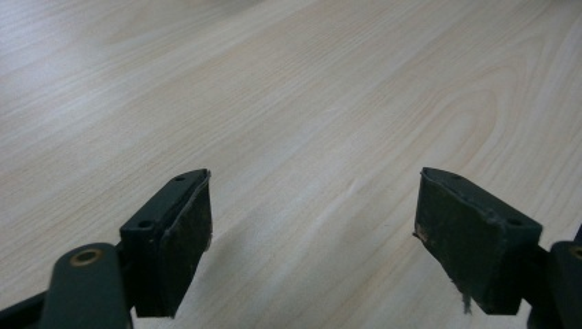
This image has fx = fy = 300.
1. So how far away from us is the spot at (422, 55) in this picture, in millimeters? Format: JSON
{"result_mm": 184}
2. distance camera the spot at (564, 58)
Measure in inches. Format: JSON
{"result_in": 7.4}
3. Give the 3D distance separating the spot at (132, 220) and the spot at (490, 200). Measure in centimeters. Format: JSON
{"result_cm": 8.6}
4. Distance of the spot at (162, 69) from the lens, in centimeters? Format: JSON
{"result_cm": 16.8}
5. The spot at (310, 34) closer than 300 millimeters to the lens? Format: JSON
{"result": true}
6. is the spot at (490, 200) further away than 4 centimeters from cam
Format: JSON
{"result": true}
